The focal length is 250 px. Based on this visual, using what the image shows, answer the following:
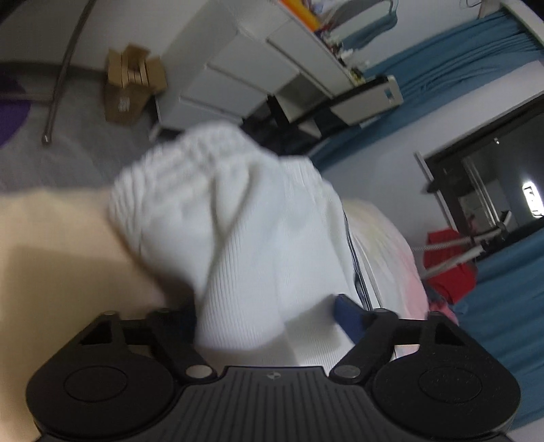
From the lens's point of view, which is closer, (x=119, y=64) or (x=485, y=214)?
(x=119, y=64)

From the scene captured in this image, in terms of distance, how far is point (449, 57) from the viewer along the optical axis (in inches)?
43.91

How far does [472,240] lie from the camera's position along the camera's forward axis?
978 millimetres

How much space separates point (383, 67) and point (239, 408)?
2071 millimetres

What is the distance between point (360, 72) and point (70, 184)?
1.670m

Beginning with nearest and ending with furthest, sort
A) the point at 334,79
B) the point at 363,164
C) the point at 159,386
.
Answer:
the point at 159,386 < the point at 334,79 < the point at 363,164

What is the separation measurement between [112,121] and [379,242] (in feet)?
3.796

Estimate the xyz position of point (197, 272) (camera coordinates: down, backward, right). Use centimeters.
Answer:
(1.7, -11.5, -3.6)

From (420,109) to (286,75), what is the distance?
1092 millimetres

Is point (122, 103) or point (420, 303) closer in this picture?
point (420, 303)

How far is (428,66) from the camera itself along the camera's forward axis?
1.239 meters

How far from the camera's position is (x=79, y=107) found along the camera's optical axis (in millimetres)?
784

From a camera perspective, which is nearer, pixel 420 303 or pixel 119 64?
pixel 420 303

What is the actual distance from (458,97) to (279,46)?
1.354 meters

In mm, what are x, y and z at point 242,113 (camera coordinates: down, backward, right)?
(-585, -1098, -148)

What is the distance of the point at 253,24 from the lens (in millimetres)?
653

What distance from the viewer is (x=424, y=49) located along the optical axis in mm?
1213

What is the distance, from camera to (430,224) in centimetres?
155.1

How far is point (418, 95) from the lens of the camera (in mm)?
1369

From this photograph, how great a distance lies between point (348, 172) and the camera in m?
1.871

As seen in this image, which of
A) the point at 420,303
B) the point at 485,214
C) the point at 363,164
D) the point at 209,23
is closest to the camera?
the point at 420,303

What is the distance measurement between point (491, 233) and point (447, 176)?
0.709 metres

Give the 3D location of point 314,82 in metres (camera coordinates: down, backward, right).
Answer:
(-0.737, -1.041, 0.192)
